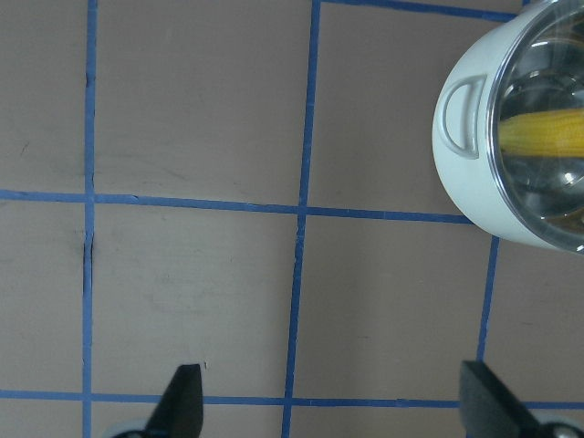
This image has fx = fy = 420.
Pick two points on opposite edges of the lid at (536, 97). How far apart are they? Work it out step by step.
Physical span ≈ 18.7 cm
Opposite edges: (536, 18), (536, 234)
Apparent span = 234 - 18 = 216 px
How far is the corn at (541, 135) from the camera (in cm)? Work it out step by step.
Physical span ≈ 4.3 cm
Opposite edges: (541, 112), (541, 155)
Apparent span = 155 - 112 = 43 px
Distance = focal length · physical span / apparent span = 420 · 4.3 / 43 = 42.0 cm
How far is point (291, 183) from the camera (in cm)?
48.9
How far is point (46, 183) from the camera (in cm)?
46.8
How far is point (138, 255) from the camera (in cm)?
48.5
